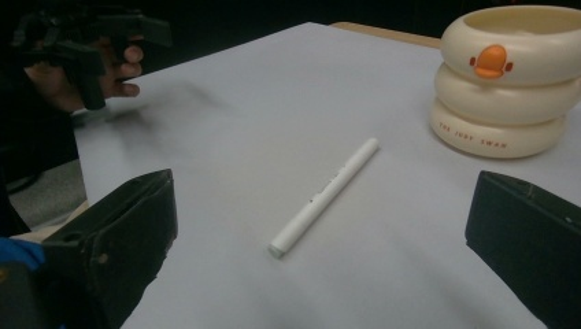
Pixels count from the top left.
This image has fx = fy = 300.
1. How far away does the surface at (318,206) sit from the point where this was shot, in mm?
It's about 223 millimeters away.
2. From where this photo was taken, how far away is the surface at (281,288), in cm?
That's 18.7 centimeters.
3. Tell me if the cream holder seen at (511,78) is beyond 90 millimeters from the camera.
yes
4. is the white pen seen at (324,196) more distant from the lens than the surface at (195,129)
no
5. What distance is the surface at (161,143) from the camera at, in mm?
Depth: 342 millimeters.
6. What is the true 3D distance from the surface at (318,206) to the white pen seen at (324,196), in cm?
approx 1.0 centimeters
